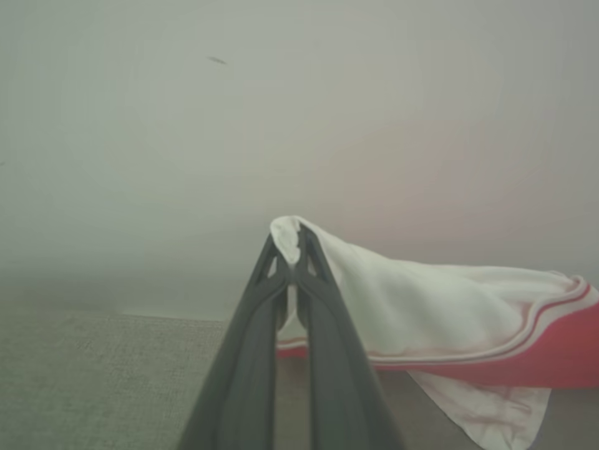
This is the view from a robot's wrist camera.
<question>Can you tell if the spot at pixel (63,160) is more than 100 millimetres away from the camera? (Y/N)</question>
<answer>Y</answer>
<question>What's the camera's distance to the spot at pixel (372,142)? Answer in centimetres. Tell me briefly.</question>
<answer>Along the camera's viewing axis, the spot at pixel (372,142) is 28.0 centimetres out.</answer>
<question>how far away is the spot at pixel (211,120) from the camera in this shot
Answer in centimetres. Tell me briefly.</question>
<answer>The depth of the spot at pixel (211,120) is 27.7 centimetres.</answer>
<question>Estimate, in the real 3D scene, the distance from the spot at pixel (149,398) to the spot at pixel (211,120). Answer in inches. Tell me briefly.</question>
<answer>Going straight from the spot at pixel (149,398) to the spot at pixel (211,120) covers 8.7 inches.</answer>
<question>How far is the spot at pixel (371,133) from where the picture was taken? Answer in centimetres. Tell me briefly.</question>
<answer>In camera coordinates, the spot at pixel (371,133) has a depth of 27.6 centimetres.</answer>
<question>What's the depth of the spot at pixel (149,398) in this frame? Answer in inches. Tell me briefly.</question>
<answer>The spot at pixel (149,398) appears at a camera distance of 7.6 inches.</answer>
